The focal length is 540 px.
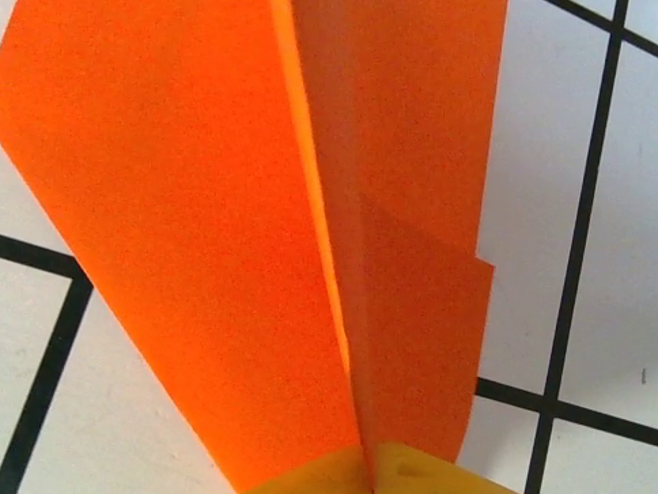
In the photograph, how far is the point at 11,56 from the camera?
0.103m

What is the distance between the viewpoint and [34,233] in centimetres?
9.9

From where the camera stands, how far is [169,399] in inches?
3.90

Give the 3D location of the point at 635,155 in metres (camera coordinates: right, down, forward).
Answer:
(0.079, -0.023, 0.134)

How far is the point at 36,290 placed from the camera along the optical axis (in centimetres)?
9.8

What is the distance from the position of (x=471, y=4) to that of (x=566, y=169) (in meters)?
0.045

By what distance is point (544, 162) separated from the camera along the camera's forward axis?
0.419 ft

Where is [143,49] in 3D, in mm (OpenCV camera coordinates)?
(-36, -38, 108)

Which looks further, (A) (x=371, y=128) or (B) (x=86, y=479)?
(A) (x=371, y=128)

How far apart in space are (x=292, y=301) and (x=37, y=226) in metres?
0.048

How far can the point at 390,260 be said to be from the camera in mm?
112

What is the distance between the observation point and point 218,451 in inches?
3.91

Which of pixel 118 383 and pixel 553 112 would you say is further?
pixel 553 112

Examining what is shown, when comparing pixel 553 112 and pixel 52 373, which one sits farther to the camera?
pixel 553 112

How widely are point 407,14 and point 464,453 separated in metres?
0.097

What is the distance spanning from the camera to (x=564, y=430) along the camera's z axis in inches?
4.57

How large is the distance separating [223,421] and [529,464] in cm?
6.7

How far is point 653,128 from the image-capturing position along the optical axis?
0.137m

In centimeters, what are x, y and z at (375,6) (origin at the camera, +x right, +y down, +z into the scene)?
(1.0, -5.2, 11.9)

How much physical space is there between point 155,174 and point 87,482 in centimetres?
5.7

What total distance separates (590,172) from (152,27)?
0.342ft
